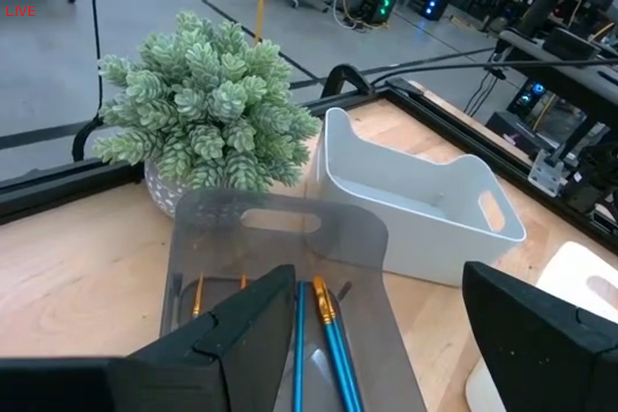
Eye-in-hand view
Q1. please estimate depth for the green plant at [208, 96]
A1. Somewhere near 22.7 cm.

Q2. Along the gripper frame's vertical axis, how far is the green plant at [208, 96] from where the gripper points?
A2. 4.3 cm up.

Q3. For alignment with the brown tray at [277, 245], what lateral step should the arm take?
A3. Should be 5.9 cm to the left.

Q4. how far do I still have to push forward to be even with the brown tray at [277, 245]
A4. The brown tray at [277, 245] is 15.4 cm ahead.

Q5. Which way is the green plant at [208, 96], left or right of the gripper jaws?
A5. Left, that's it.

